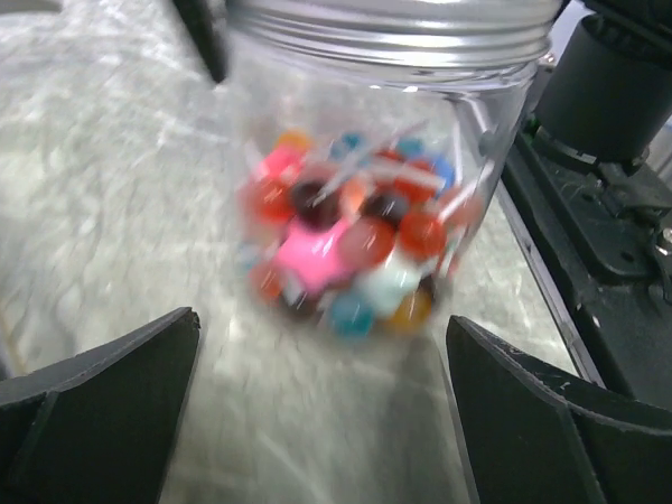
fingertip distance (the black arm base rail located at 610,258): 0.138 m
